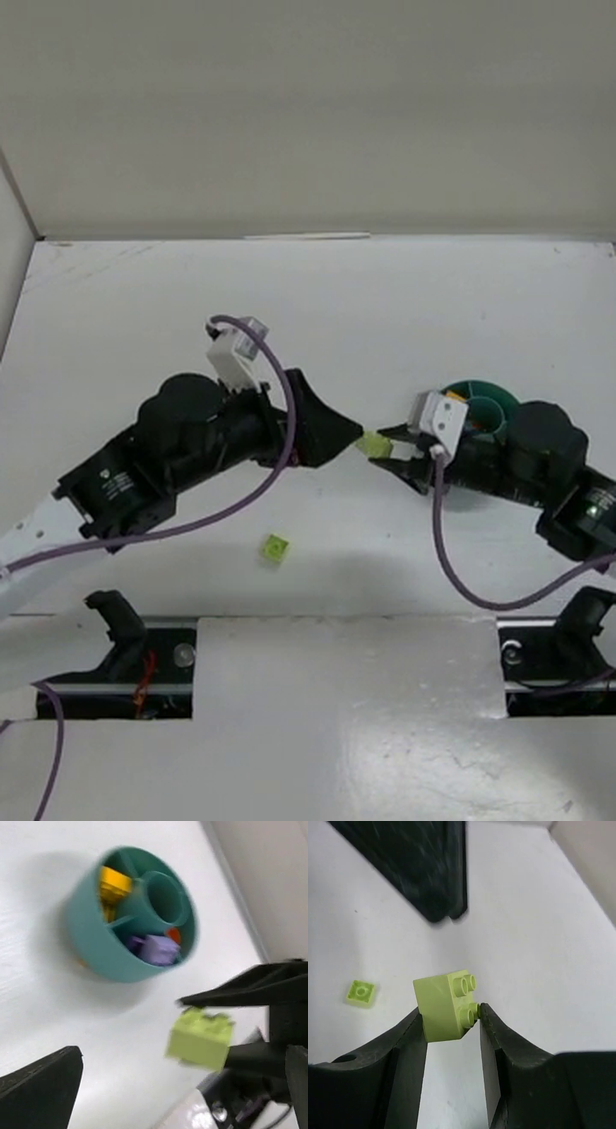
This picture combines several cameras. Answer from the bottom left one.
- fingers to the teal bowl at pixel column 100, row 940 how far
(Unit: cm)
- My estimate: 25.2 centimetres.
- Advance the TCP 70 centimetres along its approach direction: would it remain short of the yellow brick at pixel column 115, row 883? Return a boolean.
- false
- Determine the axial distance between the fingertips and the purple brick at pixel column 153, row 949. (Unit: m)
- I'd say 0.215 metres.
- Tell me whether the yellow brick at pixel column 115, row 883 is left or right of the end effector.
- Should be left.
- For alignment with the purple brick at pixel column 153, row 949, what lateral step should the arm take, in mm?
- Roughly 39 millimetres left.
